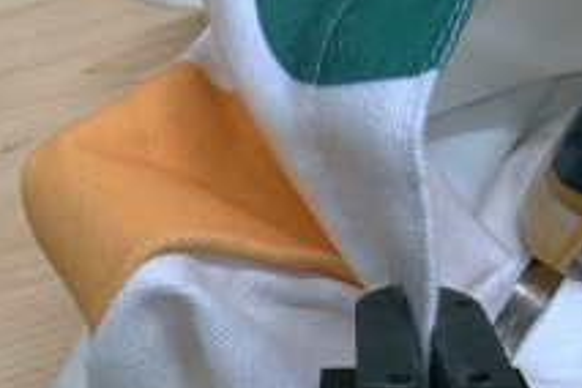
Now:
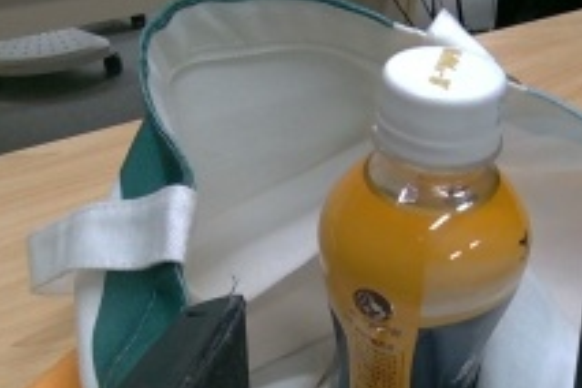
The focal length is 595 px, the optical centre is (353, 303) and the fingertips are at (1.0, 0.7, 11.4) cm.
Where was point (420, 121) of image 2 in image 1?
out of view
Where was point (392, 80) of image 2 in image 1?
out of view
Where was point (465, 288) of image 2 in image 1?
out of view
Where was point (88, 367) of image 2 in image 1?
[254, 48]
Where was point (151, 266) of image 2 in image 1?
out of view
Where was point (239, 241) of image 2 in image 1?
out of view
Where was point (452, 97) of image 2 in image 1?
out of view
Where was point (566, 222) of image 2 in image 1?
out of view
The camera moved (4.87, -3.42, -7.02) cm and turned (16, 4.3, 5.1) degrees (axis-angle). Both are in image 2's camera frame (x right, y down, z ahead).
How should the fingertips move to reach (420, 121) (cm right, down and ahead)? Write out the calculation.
Same point in image 1: out of view, so can't triangulate
Estimated depth ≈ 13.0 cm
Right of the camera = (x - centre x) · depth / focal length = (420 - 353) · 13.0 / 595 = 1.5 cm
Down from the camera = (y - centre y) · depth / focal length = (121 - 303) · 13.0 / 595 = -4.0 cm
From the fingertips = (right, down, depth) - fingertips = (1.5, -4.0, 13.0) - (1.0, 0.7, 11.4) = (0.5, -4.7, 1.6) cm
Between the fingers? no
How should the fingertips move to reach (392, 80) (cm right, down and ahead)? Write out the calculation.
Same point in image 1: out of view, so can't triangulate
Estimated depth ≈ 13.1 cm
Right of the camera = (x - centre x) · depth / focal length = (392 - 353) · 13.1 / 595 = 0.9 cm
Down from the camera = (y - centre y) · depth / focal length = (80 - 303) · 13.1 / 595 = -4.9 cm
From the fingertips = (right, down, depth) - fingertips = (0.9, -4.9, 13.1) - (1.0, 0.7, 11.4) = (-0.1, -5.6, 1.7) cm
Between the fingers? no
